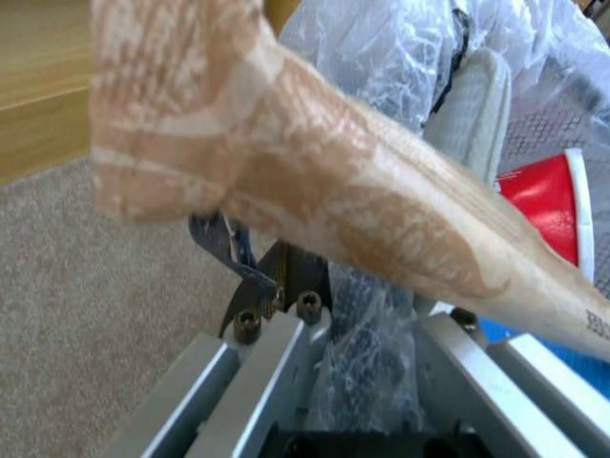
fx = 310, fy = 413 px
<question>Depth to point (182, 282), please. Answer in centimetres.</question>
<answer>It's roughly 44.0 centimetres from the lens.</answer>
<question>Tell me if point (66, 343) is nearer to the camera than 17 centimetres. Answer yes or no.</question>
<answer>No</answer>
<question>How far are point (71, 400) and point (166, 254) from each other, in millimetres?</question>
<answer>approx 170 millimetres</answer>
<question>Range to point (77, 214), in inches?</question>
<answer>17.1 inches or so.</answer>
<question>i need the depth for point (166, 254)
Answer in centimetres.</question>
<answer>45.0 centimetres.</answer>
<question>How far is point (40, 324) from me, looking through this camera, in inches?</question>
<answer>I'd say 14.3 inches.</answer>
